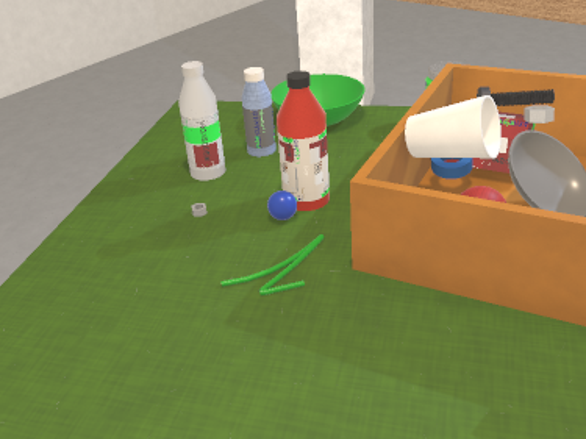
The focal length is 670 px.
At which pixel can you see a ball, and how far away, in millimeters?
(282, 205), 881 millimeters

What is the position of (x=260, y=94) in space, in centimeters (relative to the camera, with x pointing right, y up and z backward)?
(-5.0, 19.0, -101.5)

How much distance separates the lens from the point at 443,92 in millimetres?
979

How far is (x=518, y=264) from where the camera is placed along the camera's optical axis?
0.701m

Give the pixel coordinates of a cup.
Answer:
[457, 130]

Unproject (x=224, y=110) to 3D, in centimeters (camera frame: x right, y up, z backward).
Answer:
(-12.8, 20.3, -123.4)

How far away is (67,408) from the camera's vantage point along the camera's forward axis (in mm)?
650

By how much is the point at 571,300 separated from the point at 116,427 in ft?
1.520

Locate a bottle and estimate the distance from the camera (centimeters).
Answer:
(258, 113), 102.6 centimeters

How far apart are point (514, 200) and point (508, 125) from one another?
0.331 feet

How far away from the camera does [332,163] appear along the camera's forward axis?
3.386ft

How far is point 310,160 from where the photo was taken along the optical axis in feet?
2.889

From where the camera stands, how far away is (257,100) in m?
1.016

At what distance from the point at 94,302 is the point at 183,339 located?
13.6 centimetres

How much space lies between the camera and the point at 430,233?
730 millimetres

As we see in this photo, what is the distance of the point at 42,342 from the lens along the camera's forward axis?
0.731m
